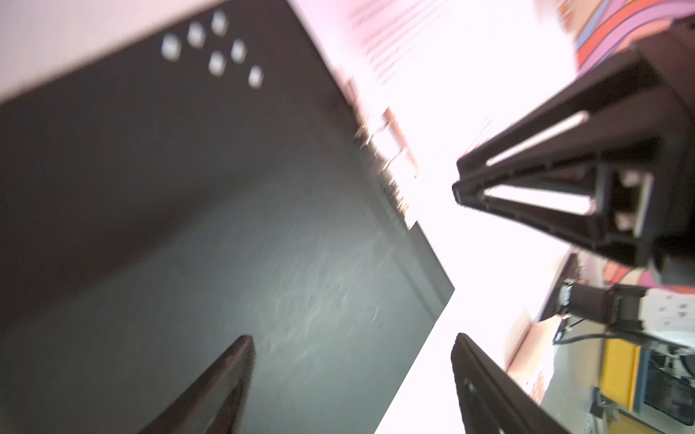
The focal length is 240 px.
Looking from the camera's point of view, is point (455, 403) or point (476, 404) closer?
point (476, 404)

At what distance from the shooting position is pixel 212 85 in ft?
0.454

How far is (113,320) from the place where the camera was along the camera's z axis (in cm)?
11.9

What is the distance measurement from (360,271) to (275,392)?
0.326 feet

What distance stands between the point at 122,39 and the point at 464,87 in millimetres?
297

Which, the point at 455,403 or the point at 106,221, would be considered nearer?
the point at 106,221

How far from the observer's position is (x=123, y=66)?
0.384 ft

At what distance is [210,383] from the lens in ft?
0.225

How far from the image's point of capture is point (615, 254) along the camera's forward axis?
10.1 cm

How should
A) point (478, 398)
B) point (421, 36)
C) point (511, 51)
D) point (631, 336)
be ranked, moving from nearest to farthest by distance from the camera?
point (478, 398)
point (421, 36)
point (511, 51)
point (631, 336)

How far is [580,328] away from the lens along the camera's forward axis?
482 mm

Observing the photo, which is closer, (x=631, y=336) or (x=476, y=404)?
(x=476, y=404)

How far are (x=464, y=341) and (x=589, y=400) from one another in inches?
36.52

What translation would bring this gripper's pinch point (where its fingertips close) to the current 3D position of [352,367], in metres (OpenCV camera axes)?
(0.004, 0.070, 0.108)

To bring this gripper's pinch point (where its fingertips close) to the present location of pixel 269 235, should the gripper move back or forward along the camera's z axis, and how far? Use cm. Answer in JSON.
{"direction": "forward", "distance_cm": 6.6}

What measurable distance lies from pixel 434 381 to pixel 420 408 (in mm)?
30

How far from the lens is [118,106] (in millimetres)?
117

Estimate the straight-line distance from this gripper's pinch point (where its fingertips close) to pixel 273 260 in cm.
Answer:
8.7

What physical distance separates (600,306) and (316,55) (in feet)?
1.907

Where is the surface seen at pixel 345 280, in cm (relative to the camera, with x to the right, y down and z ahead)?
(-0.2, 5.1, 19.6)

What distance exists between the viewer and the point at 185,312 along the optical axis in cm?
13.5

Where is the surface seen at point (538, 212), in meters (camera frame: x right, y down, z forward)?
(0.093, -0.001, 0.118)

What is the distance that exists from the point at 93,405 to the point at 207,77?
165mm

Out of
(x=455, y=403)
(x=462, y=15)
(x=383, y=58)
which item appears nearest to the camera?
(x=383, y=58)

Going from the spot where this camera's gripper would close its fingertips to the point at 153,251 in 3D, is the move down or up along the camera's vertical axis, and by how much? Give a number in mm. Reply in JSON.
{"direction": "up", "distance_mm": 32}

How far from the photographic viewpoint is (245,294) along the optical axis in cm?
15.3

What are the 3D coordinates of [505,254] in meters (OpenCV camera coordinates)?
(0.229, 0.056, 0.353)
